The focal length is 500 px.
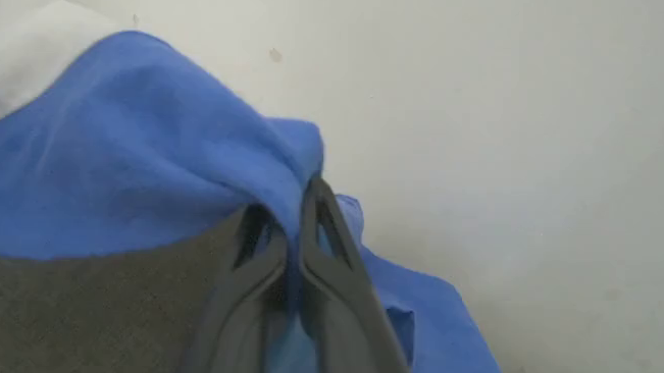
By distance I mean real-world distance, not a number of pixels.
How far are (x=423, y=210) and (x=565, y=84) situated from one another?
0.385ft

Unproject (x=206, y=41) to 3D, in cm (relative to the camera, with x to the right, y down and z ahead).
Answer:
(-9.4, -11.0, 36.9)

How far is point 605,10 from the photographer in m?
0.24

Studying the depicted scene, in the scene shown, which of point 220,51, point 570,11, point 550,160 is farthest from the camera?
point 220,51

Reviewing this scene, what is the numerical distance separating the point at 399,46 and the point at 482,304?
18.0 centimetres

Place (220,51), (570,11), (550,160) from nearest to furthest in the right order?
1. (570,11)
2. (550,160)
3. (220,51)

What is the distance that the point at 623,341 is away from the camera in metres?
0.31

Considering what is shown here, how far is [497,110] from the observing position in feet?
0.94

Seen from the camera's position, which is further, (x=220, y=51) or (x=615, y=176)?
(x=220, y=51)

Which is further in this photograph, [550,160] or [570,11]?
[550,160]

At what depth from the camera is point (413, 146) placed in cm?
32.3

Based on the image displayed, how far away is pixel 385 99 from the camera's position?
31.8 centimetres

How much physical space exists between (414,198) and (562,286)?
103 millimetres

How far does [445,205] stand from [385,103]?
0.251 ft

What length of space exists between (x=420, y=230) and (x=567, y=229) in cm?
9.0

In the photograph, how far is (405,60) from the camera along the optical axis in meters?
0.30

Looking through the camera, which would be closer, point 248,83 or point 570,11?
point 570,11

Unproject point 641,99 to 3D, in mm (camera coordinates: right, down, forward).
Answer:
(151, -43, 252)

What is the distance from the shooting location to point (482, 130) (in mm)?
297

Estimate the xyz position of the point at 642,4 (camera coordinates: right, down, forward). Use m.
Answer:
(0.143, -0.084, 0.235)

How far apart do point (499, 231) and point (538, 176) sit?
4.4 centimetres

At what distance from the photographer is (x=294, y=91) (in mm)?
349

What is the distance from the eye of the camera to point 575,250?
300 mm
